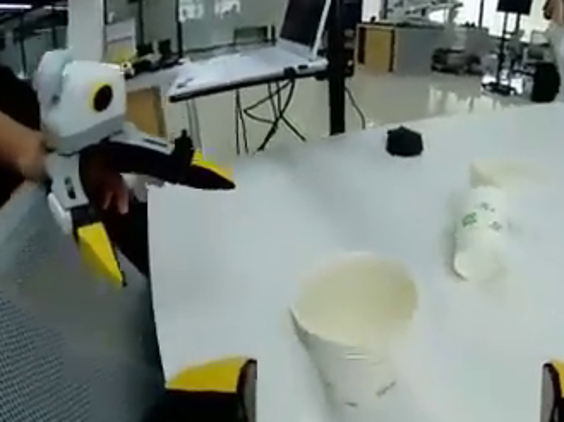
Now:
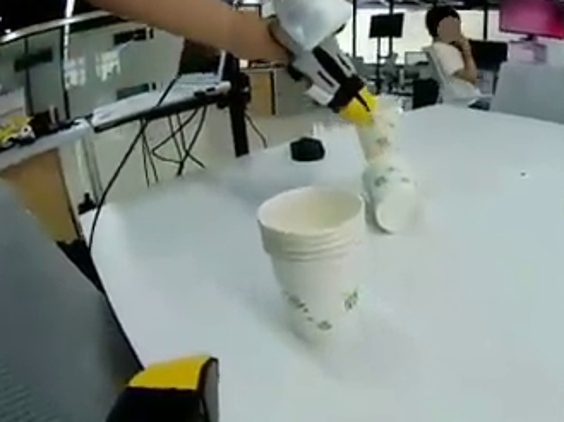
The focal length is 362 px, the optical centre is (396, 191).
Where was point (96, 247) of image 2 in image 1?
[157, 225]
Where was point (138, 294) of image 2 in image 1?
[182, 295]
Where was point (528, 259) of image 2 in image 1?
out of view
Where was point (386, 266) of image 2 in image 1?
[447, 327]
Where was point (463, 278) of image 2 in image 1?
[525, 363]
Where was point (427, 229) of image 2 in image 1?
[507, 282]
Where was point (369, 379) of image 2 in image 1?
out of view
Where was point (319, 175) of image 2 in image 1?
[411, 179]
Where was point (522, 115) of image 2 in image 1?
out of view
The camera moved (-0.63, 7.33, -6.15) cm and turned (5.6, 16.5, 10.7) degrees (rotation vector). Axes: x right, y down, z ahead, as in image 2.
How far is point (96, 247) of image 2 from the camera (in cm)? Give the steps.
In image 1: (157, 225)
Lens distortion: too large to triangulate
Depth ≈ 35.3 cm
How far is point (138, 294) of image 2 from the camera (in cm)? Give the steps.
In image 1: (182, 295)
Lens distortion: too large to triangulate
Depth ≈ 28.5 cm
